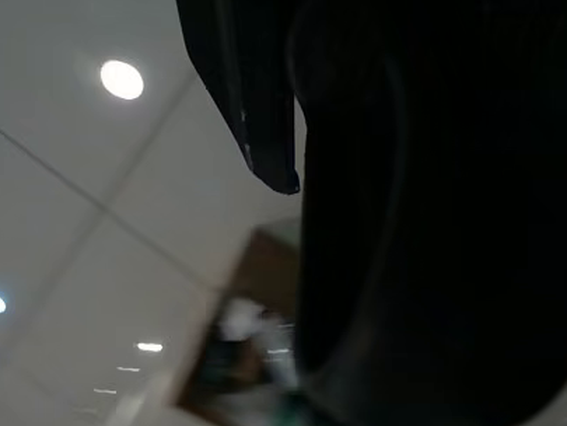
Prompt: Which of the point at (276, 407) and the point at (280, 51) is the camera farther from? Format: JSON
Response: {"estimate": "point at (276, 407)"}

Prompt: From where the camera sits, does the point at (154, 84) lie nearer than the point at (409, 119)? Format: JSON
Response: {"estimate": false}

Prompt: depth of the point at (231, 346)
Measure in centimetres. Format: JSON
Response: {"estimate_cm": 91.8}

